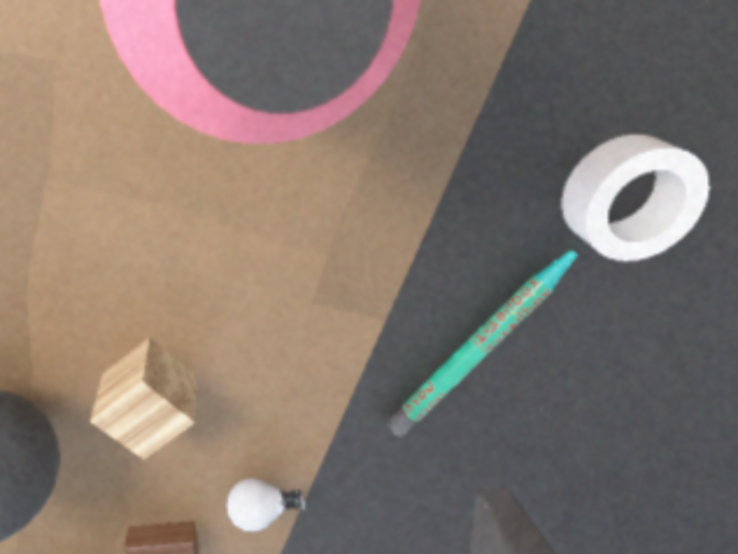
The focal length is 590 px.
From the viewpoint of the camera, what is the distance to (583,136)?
26.2 cm

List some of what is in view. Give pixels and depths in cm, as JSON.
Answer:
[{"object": "pen", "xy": [480, 343], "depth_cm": 29.5}, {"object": "block", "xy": [145, 399], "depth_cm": 23.8}, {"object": "bulb", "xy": [259, 503], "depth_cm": 30.1}]

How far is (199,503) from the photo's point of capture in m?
0.322

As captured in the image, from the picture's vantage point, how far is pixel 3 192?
0.211 metres

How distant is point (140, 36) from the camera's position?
103mm

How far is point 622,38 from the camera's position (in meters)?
0.245

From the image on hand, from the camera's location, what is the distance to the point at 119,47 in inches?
4.36
